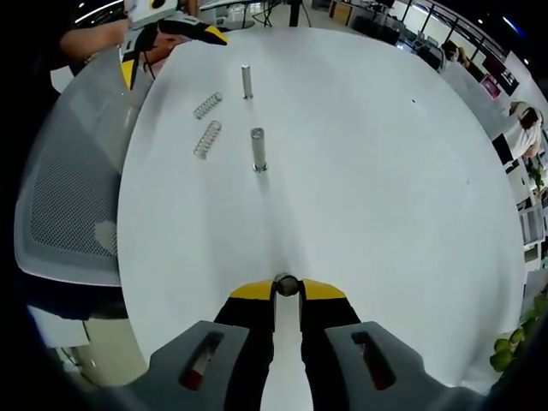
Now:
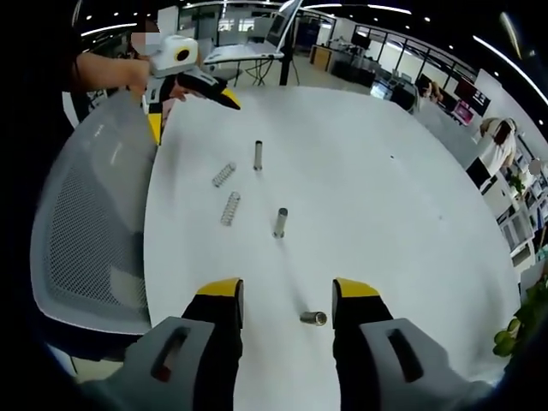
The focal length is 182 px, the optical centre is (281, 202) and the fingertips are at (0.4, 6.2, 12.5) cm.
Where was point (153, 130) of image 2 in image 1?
[124, 77]
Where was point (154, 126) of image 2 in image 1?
[125, 73]
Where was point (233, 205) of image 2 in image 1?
[211, 136]
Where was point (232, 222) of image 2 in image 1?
[208, 152]
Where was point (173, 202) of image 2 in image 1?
[153, 139]
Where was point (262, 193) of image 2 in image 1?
[248, 123]
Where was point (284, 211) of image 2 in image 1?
[259, 132]
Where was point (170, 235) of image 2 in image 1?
[144, 173]
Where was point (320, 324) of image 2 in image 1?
[289, 295]
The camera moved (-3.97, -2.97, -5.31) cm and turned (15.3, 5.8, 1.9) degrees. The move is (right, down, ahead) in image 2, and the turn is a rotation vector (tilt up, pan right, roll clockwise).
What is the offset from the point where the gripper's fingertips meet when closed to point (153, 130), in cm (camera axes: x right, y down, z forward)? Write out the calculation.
In image 1: (124, 77)
Lens distortion: too large to triangulate
Depth by eye ≈ 19.0 cm
Right of the camera ≈ -17.6 cm
Down from the camera ≈ -9.8 cm
Offset = (right, down, depth) - fingertips = (-17.6, -9.8, 19.0) - (0.4, 6.2, 12.5) = (-18.0, -16.0, 6.5) cm
Between the fingers? no
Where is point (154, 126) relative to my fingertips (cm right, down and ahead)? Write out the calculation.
In image 1: (125, 73)
Lens distortion: too large to triangulate
Depth by eye ≈ 19.1 cm
Right of the camera ≈ -17.7 cm
Down from the camera ≈ -10.6 cm
Offset = (right, down, depth) - fingertips = (-17.7, -10.6, 19.1) - (0.4, 6.2, 12.5) = (-18.1, -16.8, 6.6) cm
Between the fingers? no
